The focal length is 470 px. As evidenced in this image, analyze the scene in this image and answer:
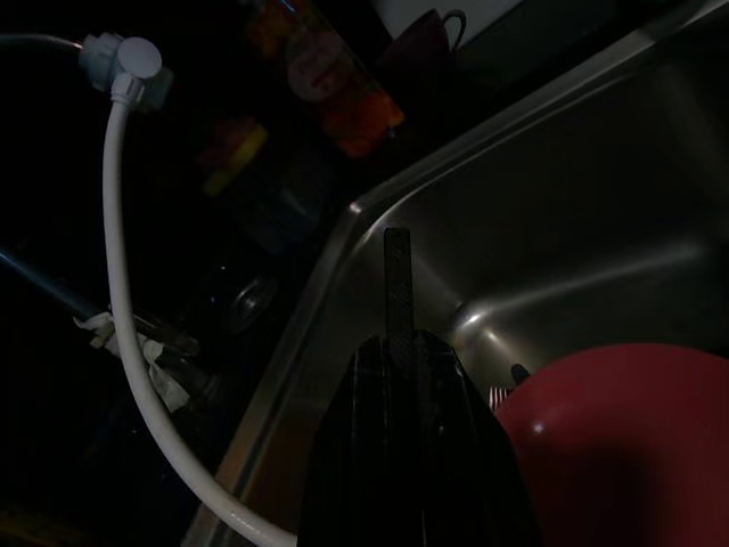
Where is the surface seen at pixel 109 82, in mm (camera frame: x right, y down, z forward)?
(-183, -133, 331)

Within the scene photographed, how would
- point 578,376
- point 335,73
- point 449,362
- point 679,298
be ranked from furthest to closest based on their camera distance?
point 335,73 > point 679,298 > point 578,376 > point 449,362

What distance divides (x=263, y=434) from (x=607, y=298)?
34.8 centimetres

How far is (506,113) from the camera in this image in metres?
0.425

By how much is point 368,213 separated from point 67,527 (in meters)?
0.379

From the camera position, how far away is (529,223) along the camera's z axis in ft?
1.522

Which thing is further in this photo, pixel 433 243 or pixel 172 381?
pixel 433 243

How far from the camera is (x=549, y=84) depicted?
39.8 cm

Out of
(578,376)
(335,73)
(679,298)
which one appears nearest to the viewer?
(578,376)

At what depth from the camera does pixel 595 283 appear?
46.7 centimetres

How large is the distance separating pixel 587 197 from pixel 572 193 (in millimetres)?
14

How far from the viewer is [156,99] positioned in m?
0.344

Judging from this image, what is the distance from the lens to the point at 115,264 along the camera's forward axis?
11.20 inches

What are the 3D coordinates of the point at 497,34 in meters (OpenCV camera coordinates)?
(0.153, -0.275, 0.544)

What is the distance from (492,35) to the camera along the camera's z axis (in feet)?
1.816

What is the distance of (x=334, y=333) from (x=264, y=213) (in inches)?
6.54

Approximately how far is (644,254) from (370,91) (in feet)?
1.108

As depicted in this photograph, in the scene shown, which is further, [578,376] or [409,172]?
[409,172]

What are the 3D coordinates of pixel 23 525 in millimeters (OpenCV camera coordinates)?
(-219, 164, 296)

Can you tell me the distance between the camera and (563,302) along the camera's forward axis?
1.590 ft

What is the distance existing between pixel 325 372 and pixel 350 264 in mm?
115

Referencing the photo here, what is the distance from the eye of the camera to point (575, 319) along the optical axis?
1.543 feet
